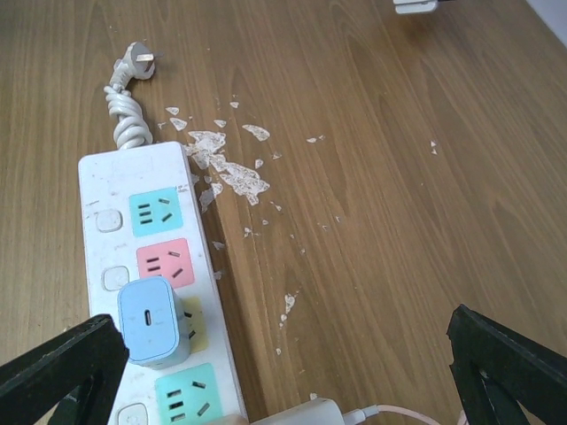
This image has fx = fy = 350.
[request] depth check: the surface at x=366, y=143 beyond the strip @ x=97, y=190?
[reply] Yes
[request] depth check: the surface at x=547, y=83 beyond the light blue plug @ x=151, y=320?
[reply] Yes
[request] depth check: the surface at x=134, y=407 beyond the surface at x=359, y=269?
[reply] No
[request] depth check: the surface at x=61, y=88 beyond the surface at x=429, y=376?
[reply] Yes
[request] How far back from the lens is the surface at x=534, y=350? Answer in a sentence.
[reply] The z-distance from the camera to the surface at x=534, y=350 is 2.7 inches.
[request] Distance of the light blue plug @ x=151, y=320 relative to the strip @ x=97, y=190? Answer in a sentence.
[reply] The segment joining the strip @ x=97, y=190 and the light blue plug @ x=151, y=320 has a length of 4.8 inches.
